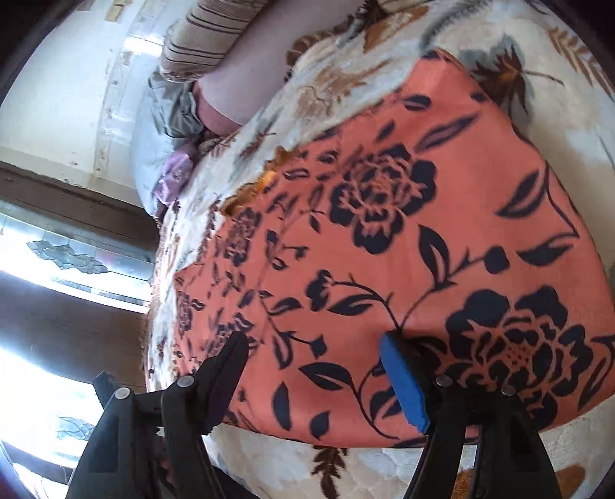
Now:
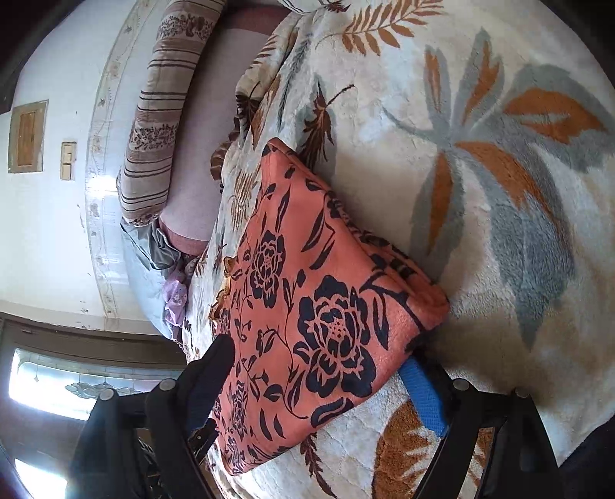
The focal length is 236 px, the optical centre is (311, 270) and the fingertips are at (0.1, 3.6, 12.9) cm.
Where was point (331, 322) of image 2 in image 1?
[515, 343]
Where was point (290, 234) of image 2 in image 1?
[459, 171]
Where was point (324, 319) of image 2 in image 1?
[509, 335]
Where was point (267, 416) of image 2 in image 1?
[298, 401]
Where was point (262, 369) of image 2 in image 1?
[317, 333]
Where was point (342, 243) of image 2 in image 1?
[586, 259]
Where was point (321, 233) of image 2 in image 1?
[538, 206]
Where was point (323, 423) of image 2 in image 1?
[405, 446]
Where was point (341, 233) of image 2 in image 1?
[587, 245]
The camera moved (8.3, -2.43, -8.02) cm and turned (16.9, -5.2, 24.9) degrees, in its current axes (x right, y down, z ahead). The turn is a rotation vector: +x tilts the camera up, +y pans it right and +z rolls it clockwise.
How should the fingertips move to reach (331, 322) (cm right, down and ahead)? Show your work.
Match in image 1: (515, 343)
Lens distortion: too large to triangulate
Depth: about 12.8 cm
Right of the camera = (x - centre x) * depth / focal length = (331 - 311) * 12.8 / 236 = 1.1 cm
Down from the camera = (y - centre y) * depth / focal length = (322 - 270) * 12.8 / 236 = 2.8 cm
Offset = (right, down, depth) - fingertips = (1.1, 2.8, 12.8) - (0.1, 3.6, 12.9) = (1.0, -0.8, -0.1) cm
Would the fingertips close on that exact spot? yes
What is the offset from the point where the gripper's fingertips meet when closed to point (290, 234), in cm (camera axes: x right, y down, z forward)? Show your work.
Match in image 1: (459, 171)
Lens distortion: too large to triangulate
Depth: about 17.8 cm
Right of the camera = (x - centre x) * depth / focal length = (290 - 311) * 17.8 / 236 = -1.6 cm
Down from the camera = (y - centre y) * depth / focal length = (234 - 270) * 17.8 / 236 = -2.7 cm
Offset = (right, down, depth) - fingertips = (-1.6, -2.7, 17.8) - (0.1, 3.6, 12.9) = (-1.7, -6.3, 4.9) cm
Would the fingertips close on that exact spot? no
